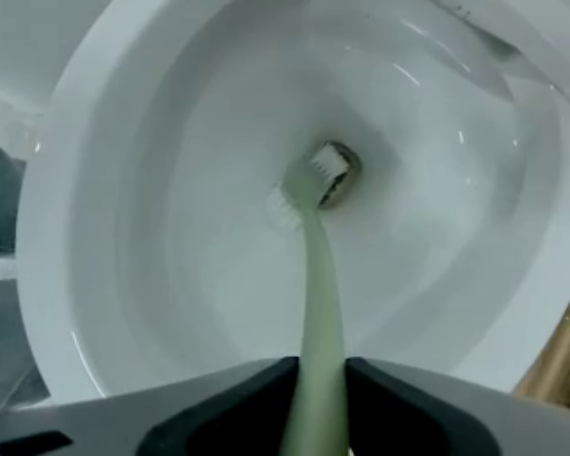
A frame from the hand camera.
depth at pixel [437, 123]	10.5 inches
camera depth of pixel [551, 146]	5.7 inches
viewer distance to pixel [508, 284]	5.2 inches
